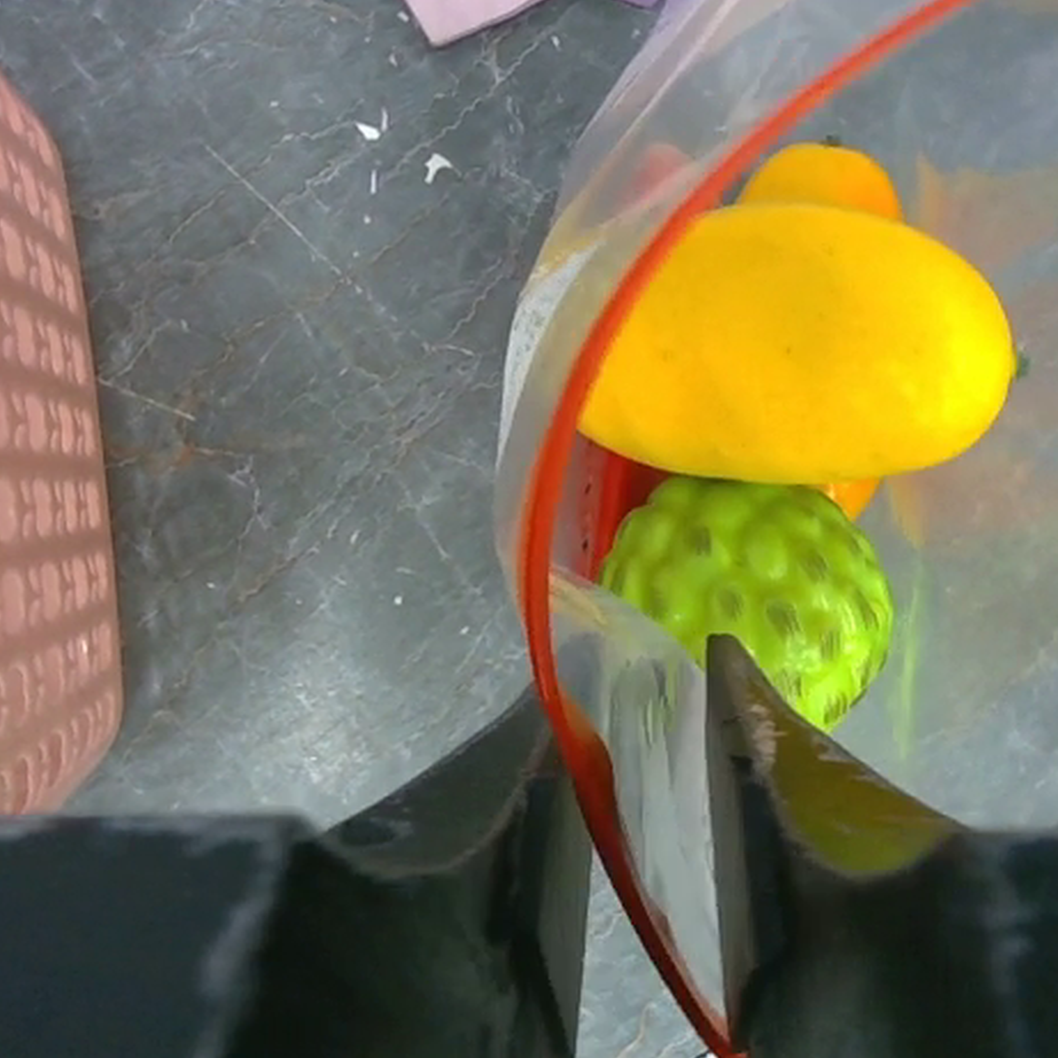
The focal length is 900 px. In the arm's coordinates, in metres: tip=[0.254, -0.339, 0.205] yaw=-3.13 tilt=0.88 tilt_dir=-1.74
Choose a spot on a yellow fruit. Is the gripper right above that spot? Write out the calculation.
Yellow fruit: at (811, 345)
Spot straight below the gripper: (544, 583)
Gap right in the picture ≈ 0.040 m
Gap up in the picture ≈ 0.059 m
Picture right, in the arm's axes = (cos(yaw), sin(yaw)) = (cos(-3.13), sin(-3.13)) = (-1.000, -0.012)
Picture up, in the arm's axes = (-sin(yaw), cos(yaw)) = (0.012, -1.000)
Move = gap right · picture right + gap up · picture up = 0.040 · (-1.000, -0.012) + 0.059 · (0.012, -1.000) = (-0.039, -0.059) m
Goal = tip + move = (0.254, -0.339) + (-0.039, -0.059) = (0.215, -0.398) m
Distance to move = √((-0.039)² + (-0.059)²) = 0.071 m
Lined up (within 0.02 m)? 0.071 ≥ 0.02, so no
